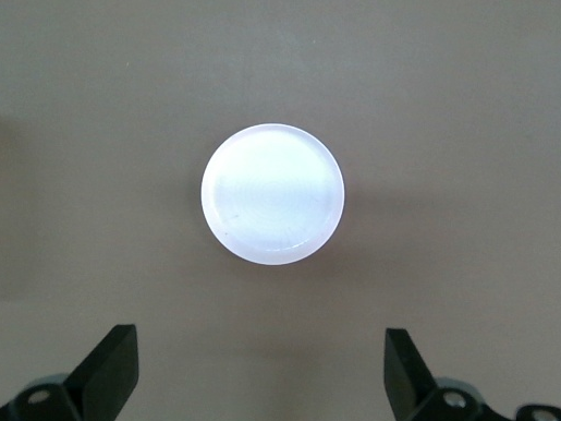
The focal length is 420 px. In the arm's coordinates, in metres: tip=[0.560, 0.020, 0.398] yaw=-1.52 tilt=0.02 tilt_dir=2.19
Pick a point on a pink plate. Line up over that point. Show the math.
Pink plate: pixel (272, 194)
Going straight down, the gripper lands at: (285, 193)
Offset right in the image ~ -0.016 m
Offset up in the image ~ -0.001 m
Image right, in the arm's axes = (cos(yaw), sin(yaw)) = (cos(-1.52), sin(-1.52)) = (0.051, -0.999)
Image up, in the arm's axes = (-sin(yaw), cos(yaw)) = (0.999, 0.051)
Move = offset right * image right + offset up * image up = -0.016 * (0.051, -0.999) + (-0.001) * (0.999, 0.051) = (-0.002, 0.016) m
Goal = tip + move = (0.560, 0.020) + (-0.002, 0.016) = (0.558, 0.036) m
Length of the move = sqrt((-0.002)**2 + 0.016**2) = 0.016 m
Lined up before moving (within 0.02 m)? 0.016 < 0.02, so yes
